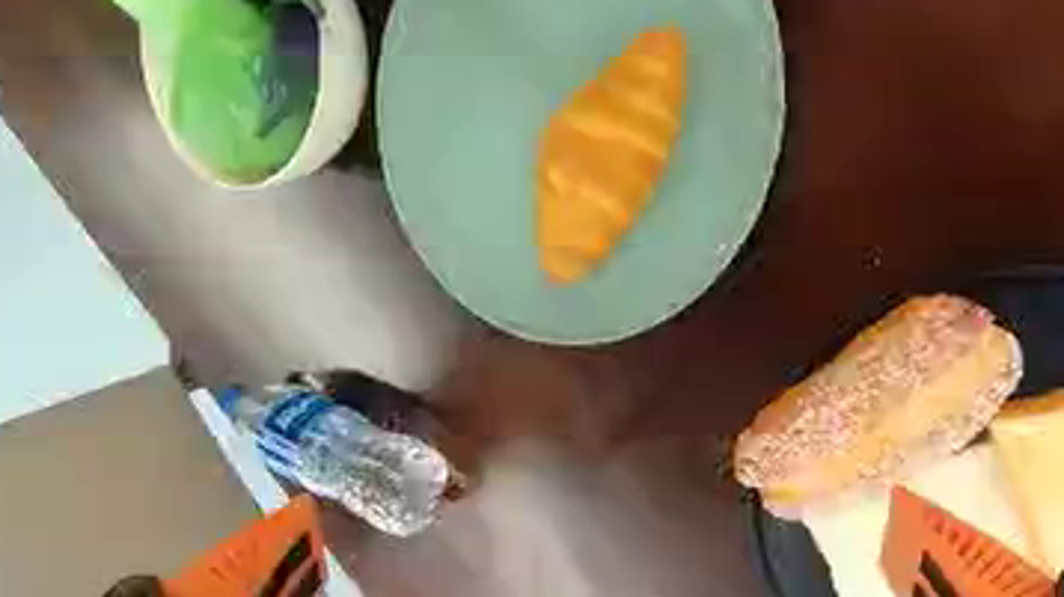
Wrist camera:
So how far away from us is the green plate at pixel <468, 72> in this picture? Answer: Around 0.424 meters.
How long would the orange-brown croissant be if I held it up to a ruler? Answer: around 0.130 meters
